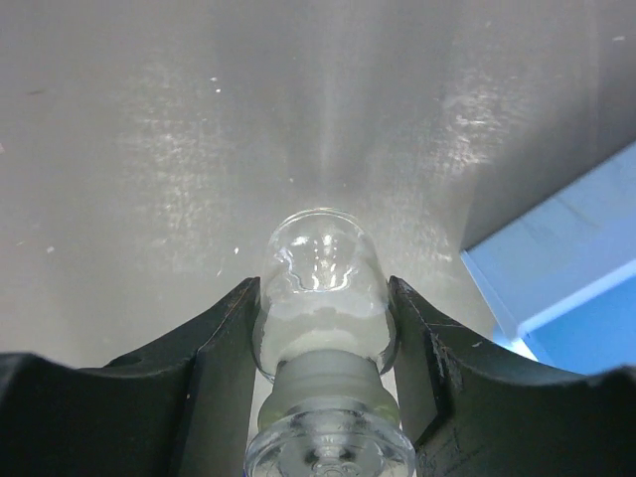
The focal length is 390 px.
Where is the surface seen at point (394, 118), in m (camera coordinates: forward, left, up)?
(0.181, -0.033, 0.056)

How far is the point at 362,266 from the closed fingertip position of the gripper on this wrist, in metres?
0.027

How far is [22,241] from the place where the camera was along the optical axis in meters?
0.215

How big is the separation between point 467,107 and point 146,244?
0.181 m

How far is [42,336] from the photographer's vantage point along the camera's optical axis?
248mm

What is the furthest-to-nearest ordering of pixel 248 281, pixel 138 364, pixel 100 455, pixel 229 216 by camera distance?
1. pixel 229 216
2. pixel 248 281
3. pixel 138 364
4. pixel 100 455

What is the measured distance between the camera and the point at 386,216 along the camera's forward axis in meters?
0.205

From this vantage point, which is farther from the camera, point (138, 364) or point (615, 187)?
point (615, 187)

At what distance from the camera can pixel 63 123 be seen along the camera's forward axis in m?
0.184

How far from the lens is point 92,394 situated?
0.145 ft

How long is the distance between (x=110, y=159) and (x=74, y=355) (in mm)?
145

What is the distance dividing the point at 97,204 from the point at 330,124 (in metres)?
0.129

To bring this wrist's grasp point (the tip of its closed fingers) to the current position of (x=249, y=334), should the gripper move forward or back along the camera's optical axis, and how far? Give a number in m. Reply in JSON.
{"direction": "back", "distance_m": 0.034}

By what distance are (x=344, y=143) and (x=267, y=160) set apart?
1.51 inches

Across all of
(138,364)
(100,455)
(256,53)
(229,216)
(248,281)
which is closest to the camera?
(100,455)

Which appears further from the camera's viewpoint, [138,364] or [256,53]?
[256,53]

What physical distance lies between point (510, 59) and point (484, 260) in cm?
9.5

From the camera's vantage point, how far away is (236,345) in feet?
0.318

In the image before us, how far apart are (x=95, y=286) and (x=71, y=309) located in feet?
0.088

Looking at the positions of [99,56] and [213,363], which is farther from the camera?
[99,56]

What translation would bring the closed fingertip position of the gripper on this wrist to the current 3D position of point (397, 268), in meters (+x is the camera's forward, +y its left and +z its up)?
(0.071, -0.041, 0.002)

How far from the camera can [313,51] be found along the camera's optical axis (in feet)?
0.552

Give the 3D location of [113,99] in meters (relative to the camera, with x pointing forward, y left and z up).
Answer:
(0.179, 0.097, 0.065)

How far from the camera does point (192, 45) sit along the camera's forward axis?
0.550 feet

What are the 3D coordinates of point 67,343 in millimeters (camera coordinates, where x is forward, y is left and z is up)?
(250, 167, -68)

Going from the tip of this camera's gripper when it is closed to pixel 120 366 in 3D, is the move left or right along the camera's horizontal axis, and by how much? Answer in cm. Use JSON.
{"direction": "left", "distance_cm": 3.7}

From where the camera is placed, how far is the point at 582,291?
14.3 centimetres
